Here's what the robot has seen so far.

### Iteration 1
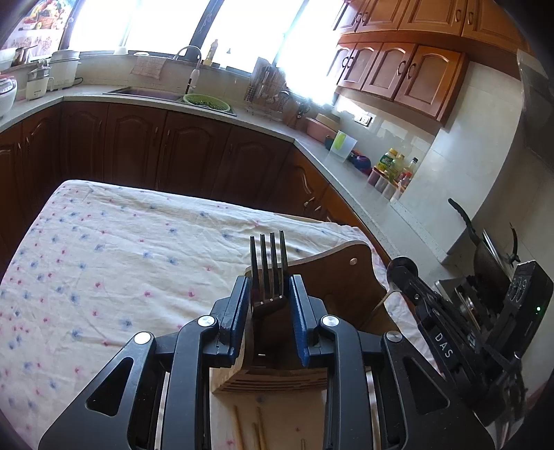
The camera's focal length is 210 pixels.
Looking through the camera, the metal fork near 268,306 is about 12.6 cm away.
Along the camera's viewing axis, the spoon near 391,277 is 17.6 cm out.
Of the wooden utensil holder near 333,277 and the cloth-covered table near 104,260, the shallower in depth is the wooden utensil holder.

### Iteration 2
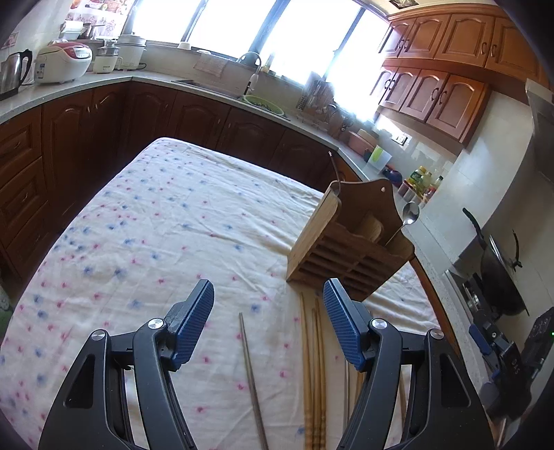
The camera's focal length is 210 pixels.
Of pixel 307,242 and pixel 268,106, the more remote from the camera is pixel 268,106.
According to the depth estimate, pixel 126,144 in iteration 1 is 91.1 cm from the camera.

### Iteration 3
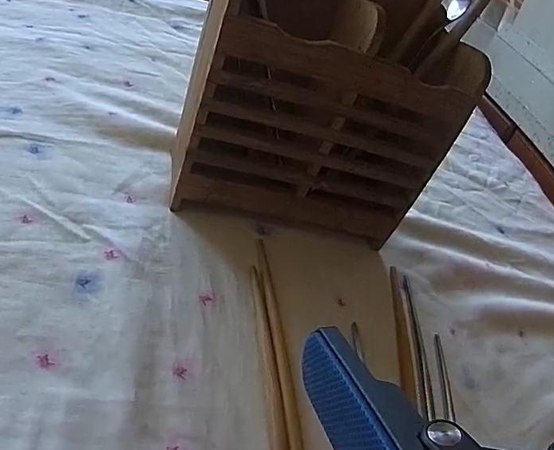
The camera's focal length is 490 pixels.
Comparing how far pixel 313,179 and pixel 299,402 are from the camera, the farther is pixel 313,179.
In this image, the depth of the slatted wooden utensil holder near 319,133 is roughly 24.8 cm.
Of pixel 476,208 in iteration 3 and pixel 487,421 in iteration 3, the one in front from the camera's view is pixel 487,421 in iteration 3.
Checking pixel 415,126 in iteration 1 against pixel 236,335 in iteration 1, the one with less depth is pixel 236,335 in iteration 1.
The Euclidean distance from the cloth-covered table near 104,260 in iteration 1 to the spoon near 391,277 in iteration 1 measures 34.8 cm.
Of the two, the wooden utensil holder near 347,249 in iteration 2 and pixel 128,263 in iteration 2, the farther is the wooden utensil holder near 347,249 in iteration 2.
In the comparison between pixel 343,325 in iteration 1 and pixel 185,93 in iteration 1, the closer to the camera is pixel 343,325 in iteration 1.
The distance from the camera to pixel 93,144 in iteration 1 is 83.2 cm.
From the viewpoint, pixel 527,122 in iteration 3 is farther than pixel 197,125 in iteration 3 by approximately 33.2 cm.
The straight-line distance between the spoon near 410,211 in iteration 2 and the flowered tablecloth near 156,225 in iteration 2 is 38.2 cm.
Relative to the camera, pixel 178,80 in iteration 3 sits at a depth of 37.3 cm.
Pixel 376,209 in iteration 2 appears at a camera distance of 28.5 cm.
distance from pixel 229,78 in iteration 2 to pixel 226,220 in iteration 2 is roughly 157.0 cm
